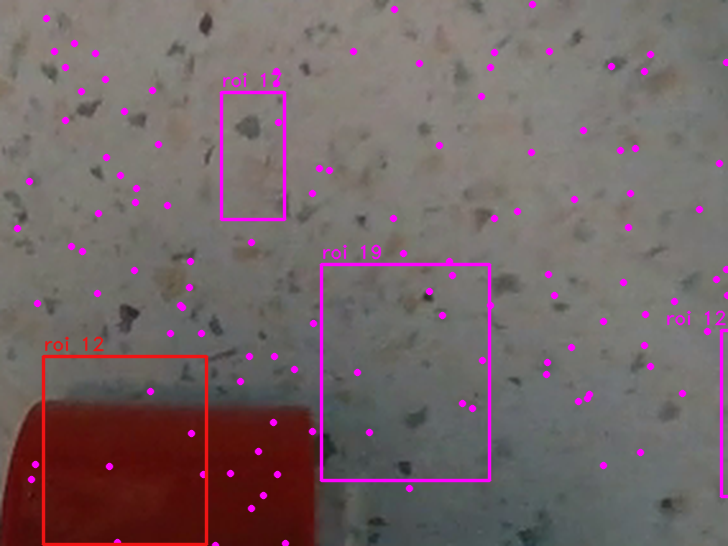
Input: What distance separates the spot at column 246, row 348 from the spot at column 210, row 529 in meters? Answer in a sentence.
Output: From the spot at column 246, row 348 to the spot at column 210, row 529 it is 0.026 metres.
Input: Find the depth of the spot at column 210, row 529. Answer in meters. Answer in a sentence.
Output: The camera depth at the spot at column 210, row 529 is 0.097 metres.
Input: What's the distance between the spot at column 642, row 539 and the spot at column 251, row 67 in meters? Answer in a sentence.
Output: Measured point to point, the spot at column 642, row 539 and the spot at column 251, row 67 are 0.072 metres apart.
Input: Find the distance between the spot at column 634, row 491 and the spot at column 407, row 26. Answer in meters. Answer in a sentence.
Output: The distance from the spot at column 634, row 491 to the spot at column 407, row 26 is 0.060 metres.
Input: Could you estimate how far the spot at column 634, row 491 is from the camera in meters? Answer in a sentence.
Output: The camera depth at the spot at column 634, row 491 is 0.120 metres.
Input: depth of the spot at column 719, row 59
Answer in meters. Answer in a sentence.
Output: The spot at column 719, row 59 lies at roughly 0.123 metres from the camera.
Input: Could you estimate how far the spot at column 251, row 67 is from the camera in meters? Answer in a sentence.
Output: The spot at column 251, row 67 is at a depth of 0.119 metres.
